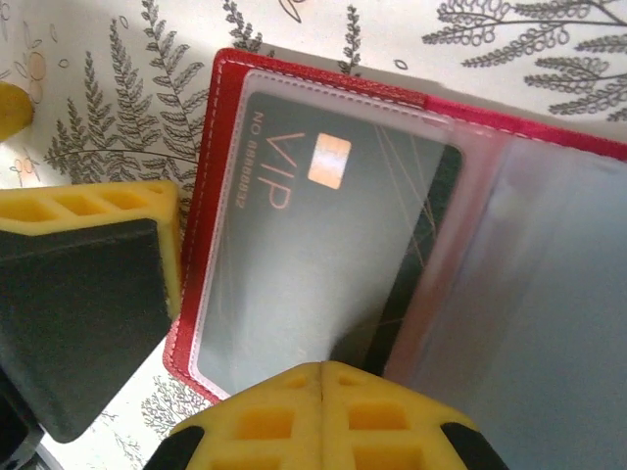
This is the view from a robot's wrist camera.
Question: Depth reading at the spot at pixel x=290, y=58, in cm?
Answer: Somewhere near 9.7 centimeters.

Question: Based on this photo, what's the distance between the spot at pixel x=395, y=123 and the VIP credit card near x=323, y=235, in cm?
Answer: Somewhere around 3.1 centimeters.

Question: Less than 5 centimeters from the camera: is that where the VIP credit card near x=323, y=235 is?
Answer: No.

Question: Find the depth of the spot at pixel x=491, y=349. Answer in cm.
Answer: Looks like 8.2 centimeters.

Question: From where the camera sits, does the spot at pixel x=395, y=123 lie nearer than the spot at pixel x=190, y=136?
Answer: Yes.

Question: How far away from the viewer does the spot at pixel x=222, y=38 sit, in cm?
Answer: It's about 10.6 centimeters away.

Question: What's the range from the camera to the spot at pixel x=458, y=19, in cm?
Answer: It's about 7.7 centimeters away.

